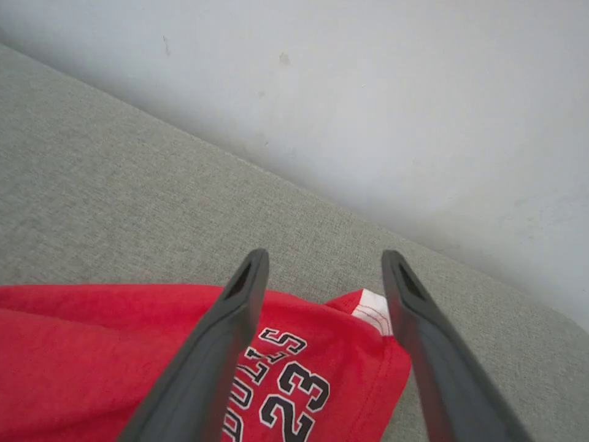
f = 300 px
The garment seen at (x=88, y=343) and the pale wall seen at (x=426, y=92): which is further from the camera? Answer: The pale wall.
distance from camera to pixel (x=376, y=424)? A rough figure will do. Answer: 0.17 meters.
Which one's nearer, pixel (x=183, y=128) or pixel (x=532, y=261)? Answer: Pixel (x=532, y=261).
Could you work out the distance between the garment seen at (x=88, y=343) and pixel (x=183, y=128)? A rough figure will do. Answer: 0.29 meters.
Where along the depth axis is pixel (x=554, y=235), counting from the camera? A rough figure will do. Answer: 0.28 meters.
